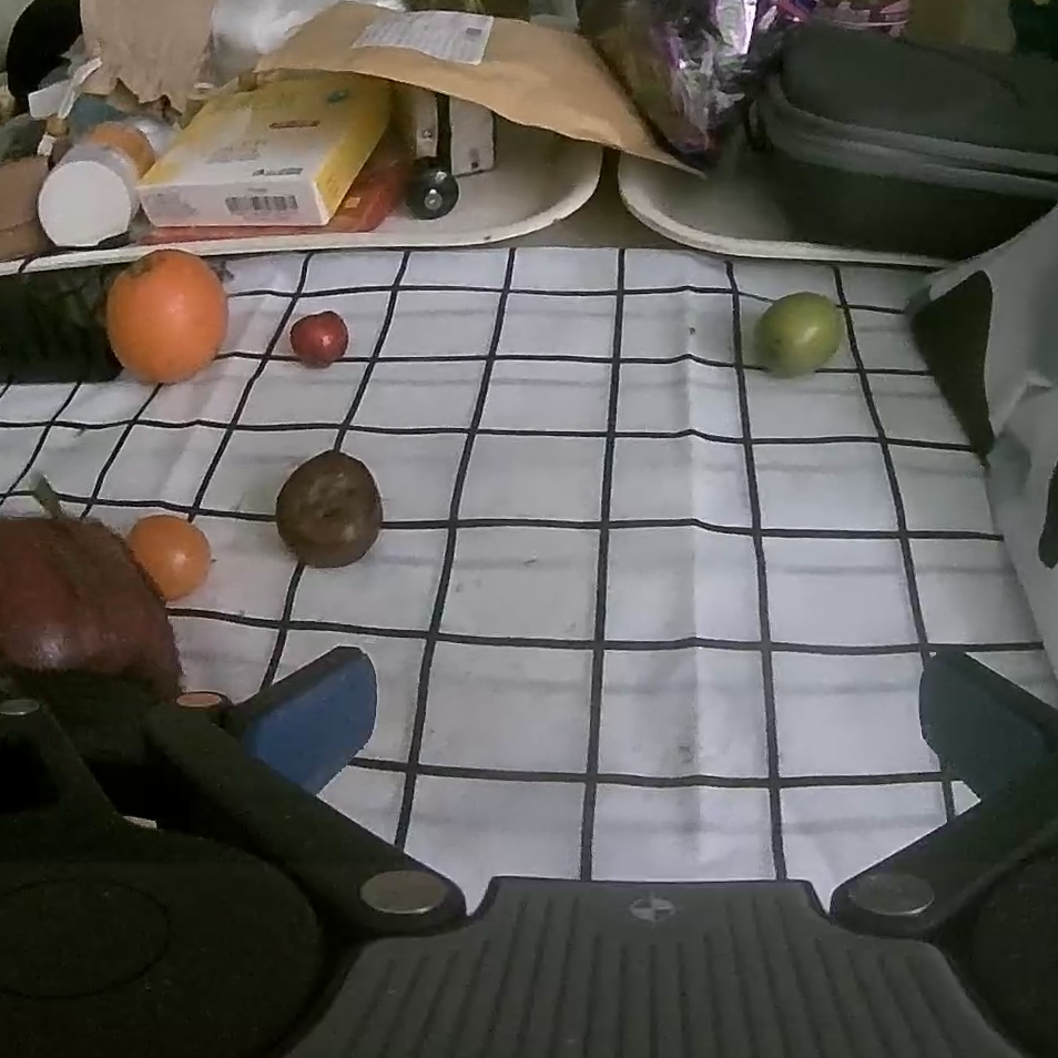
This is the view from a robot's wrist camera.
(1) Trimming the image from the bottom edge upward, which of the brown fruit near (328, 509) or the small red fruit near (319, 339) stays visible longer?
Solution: the small red fruit
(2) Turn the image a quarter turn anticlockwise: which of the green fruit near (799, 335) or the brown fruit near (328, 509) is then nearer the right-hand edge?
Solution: the brown fruit
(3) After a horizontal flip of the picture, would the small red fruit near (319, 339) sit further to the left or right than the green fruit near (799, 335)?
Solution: right
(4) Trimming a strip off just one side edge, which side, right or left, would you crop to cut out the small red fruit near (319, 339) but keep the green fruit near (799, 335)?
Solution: left
